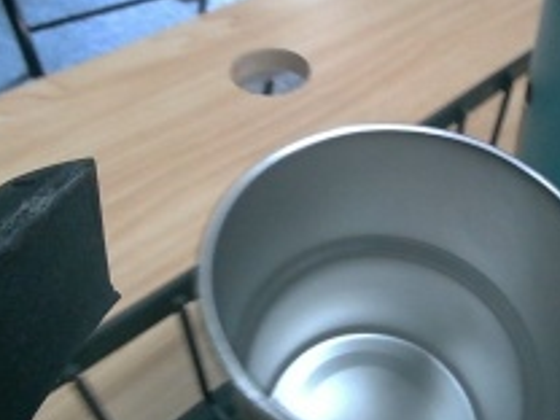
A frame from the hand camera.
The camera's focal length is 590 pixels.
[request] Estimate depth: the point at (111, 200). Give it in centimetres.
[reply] Its depth is about 29.8cm.
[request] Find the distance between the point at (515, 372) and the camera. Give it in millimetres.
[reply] 148mm or so.
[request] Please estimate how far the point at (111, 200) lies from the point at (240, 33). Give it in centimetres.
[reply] About 16.0cm apart.
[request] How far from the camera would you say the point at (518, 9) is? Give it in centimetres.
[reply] Roughly 40.7cm.
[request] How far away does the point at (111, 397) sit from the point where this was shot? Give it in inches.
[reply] Roughly 9.2in from the viewpoint.
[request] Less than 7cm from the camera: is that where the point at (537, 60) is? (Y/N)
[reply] N.
